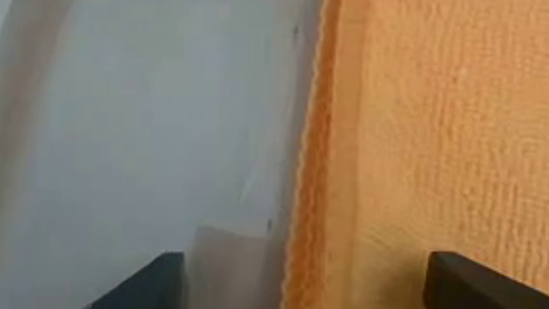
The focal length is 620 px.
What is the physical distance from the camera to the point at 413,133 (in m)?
0.113

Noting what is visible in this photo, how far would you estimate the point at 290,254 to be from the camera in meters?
0.104

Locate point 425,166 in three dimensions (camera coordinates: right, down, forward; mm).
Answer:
(27, 2, 112)

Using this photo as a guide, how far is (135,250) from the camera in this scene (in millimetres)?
99

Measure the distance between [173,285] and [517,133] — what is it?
6.9cm

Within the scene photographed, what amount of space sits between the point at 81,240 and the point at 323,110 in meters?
0.046

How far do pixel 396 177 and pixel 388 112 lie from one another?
1.2 centimetres

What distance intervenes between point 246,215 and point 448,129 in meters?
0.040

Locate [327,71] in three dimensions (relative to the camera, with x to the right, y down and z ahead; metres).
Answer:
(0.009, -0.015, 0.112)

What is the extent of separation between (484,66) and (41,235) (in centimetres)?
8.4

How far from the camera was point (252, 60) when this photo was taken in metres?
0.109

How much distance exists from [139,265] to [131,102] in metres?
0.027

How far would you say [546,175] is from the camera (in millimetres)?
116

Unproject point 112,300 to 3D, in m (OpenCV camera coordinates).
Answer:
(-0.022, 0.019, 0.082)

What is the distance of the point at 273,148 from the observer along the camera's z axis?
107mm

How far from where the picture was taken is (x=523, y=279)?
111mm

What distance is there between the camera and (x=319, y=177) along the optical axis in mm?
107

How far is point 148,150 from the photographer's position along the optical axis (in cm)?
10.2

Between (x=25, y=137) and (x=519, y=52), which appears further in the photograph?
(x=519, y=52)

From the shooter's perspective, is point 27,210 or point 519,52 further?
point 519,52
